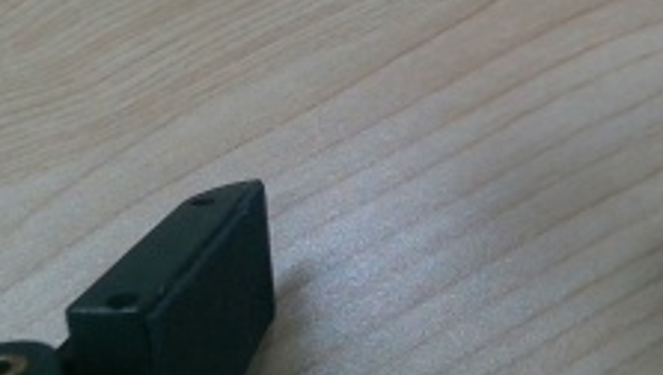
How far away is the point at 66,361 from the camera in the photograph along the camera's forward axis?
0.226 feet

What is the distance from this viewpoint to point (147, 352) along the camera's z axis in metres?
0.07

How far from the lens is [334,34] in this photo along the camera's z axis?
0.14m

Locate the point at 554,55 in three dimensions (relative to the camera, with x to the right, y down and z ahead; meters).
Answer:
(0.045, -0.027, 0.125)

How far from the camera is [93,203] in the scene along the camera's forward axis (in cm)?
12.4

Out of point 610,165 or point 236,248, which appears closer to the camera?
point 236,248

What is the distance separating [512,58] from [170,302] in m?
0.09

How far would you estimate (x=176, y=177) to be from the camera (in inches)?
4.87

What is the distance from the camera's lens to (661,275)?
0.332 ft

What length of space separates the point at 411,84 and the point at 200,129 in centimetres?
4.1

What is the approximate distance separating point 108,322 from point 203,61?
3.13 inches

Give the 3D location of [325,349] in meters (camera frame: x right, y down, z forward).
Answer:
(-0.001, 0.026, 0.105)

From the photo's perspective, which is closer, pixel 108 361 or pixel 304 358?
pixel 108 361

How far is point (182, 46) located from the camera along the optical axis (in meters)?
0.14

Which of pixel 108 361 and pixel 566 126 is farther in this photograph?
pixel 566 126

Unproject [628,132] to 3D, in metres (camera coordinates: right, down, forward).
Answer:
(0.056, -0.010, 0.115)

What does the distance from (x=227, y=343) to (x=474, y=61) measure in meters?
0.08

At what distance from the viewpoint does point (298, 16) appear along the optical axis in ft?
0.45

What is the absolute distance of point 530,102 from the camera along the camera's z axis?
12.1 centimetres
